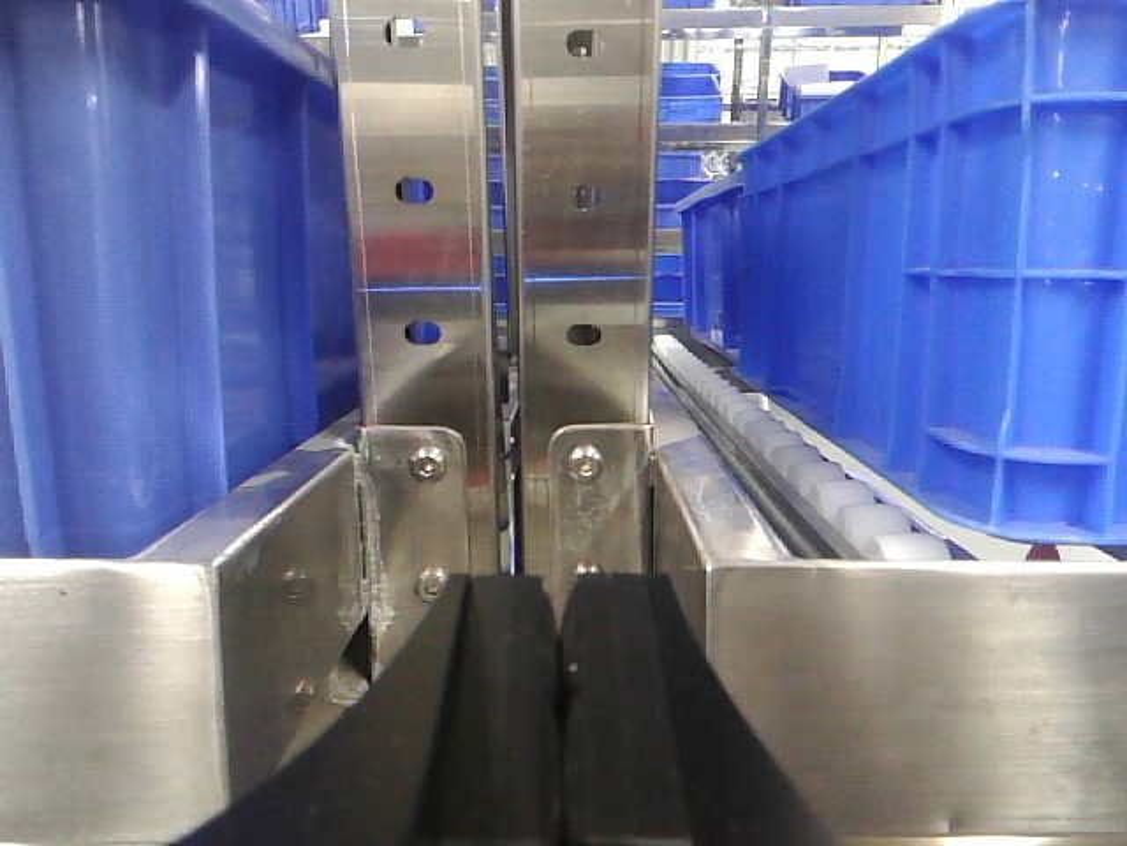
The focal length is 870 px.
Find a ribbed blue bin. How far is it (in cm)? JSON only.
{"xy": [951, 265], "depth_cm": 26.9}
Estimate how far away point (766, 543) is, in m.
0.219
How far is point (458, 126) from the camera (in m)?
0.282
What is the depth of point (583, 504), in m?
0.314
